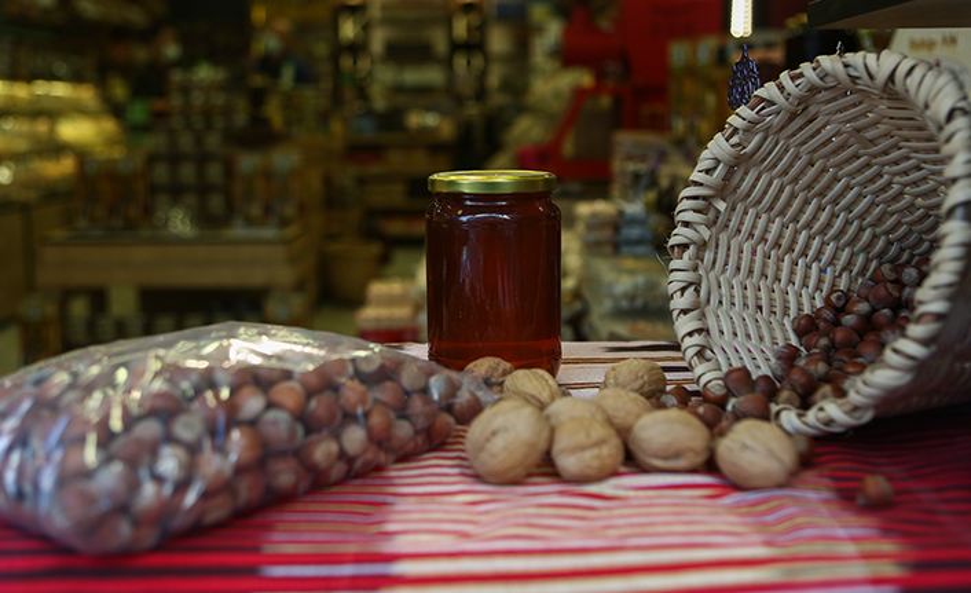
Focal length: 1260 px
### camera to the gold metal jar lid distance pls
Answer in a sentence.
It's roughly 683 mm from the lens.

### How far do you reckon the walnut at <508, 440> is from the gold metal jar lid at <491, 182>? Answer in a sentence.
I get 159 mm.

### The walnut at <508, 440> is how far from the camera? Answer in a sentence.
The camera is 592 mm from the walnut at <508, 440>.

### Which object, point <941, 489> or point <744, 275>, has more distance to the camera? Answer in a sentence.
Point <744, 275> is further away.

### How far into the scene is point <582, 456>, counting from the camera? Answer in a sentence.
Its depth is about 593 mm.

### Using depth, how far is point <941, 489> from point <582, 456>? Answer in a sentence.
I'd say 170 mm.

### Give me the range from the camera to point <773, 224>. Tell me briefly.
706 mm, roughly.

